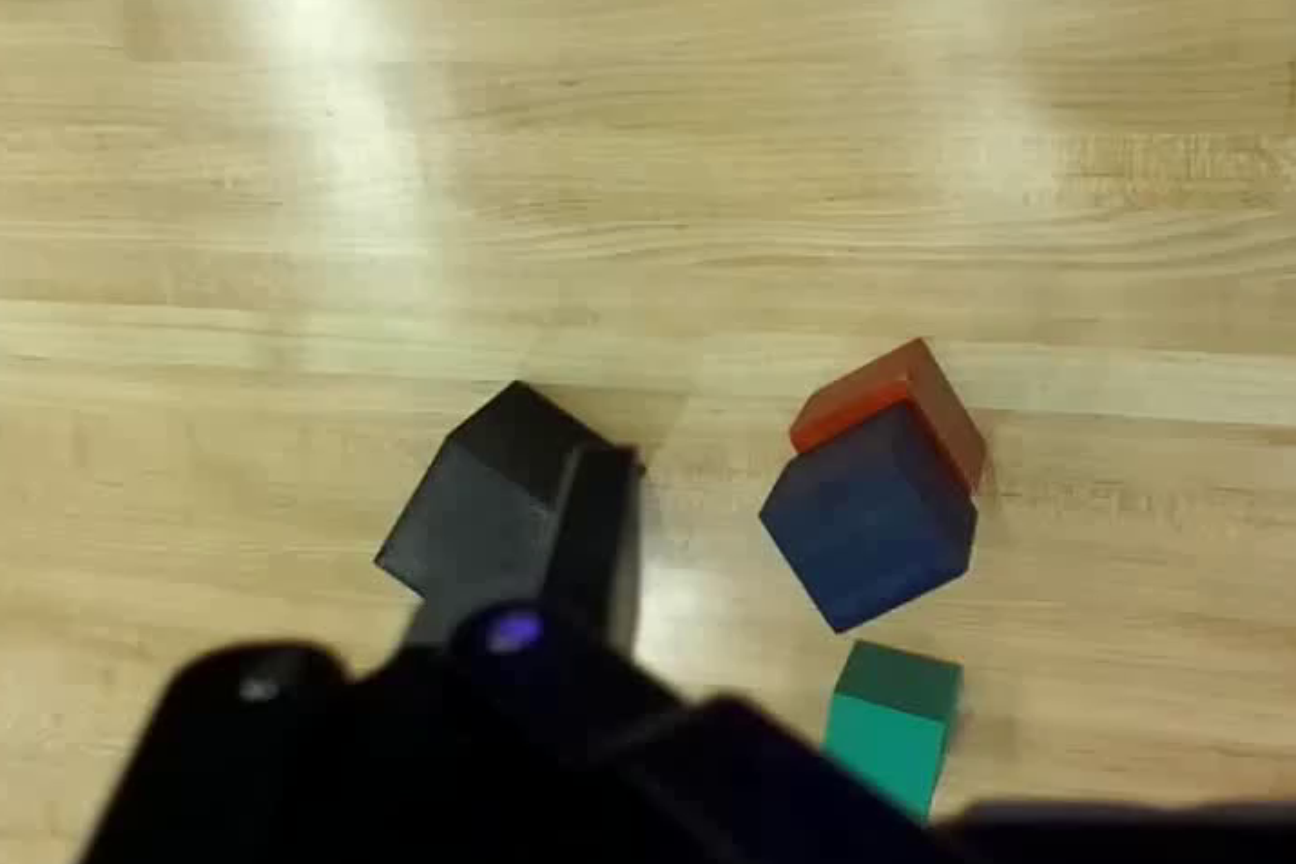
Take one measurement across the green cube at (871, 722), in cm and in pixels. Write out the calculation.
Actual span ≈ 4.6 cm
Edges: (830, 711), (947, 744)
Span in the image = √((947 − 830)² + (744 − 711)²) = 122 px
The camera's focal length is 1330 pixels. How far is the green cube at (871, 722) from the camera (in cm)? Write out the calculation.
Depth = focal length × actual span / span in the image = 1330 × 4.6 / 122 = 50.1 cm
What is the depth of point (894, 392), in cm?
46.8
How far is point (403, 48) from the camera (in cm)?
52.4
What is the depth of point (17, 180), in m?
0.584
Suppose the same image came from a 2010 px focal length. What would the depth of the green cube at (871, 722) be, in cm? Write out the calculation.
Depth = focal length × actual span / span in the image = 2010 × 4.6 / 122 = 75.8 cm
